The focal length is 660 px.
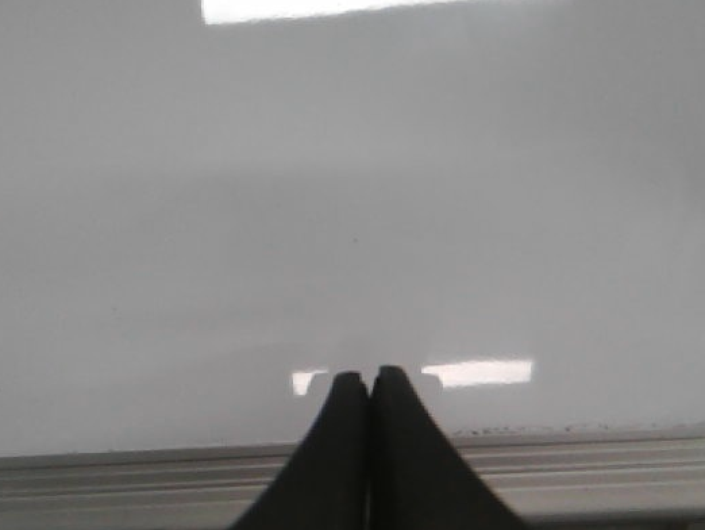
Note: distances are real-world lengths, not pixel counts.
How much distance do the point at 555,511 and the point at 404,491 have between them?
0.090 meters

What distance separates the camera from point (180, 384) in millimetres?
169

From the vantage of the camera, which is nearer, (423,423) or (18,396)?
(423,423)

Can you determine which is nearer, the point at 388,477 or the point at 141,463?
the point at 388,477

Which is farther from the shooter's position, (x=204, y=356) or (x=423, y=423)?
(x=204, y=356)

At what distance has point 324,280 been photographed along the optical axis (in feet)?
0.557

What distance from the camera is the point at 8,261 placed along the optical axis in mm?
173

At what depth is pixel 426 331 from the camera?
168 millimetres

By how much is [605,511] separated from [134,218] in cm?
13.4

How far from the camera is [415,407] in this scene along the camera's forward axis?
9.8 cm

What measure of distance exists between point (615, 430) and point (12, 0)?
0.188 meters

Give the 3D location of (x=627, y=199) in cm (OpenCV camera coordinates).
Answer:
(7.1, -1.7, 17.0)

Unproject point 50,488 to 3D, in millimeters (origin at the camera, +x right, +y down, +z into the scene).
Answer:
(-71, 52, 161)

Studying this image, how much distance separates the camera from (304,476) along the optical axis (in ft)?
0.265

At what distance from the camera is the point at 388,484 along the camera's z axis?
3.30 inches

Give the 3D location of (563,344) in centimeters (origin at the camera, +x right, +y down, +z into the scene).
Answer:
(5.3, 2.0, 16.5)

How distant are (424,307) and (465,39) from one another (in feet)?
0.235

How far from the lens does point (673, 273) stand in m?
0.167

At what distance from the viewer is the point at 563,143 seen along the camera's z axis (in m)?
0.171

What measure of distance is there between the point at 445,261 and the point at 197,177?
6.8cm
